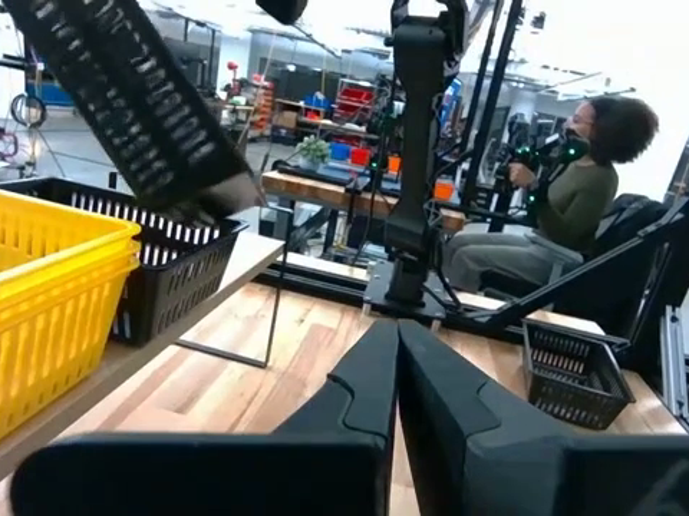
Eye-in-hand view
Along the camera's viewing axis, the seated person located at (573,188) is 1.8 m out.
Along the camera's viewing axis, the point at (266,321) is 0.6 m out.
Along the camera's viewing axis, the point at (592,248) is 1.9 m out.
Along the camera's viewing axis, the point at (582,402) is 0.5 m out.
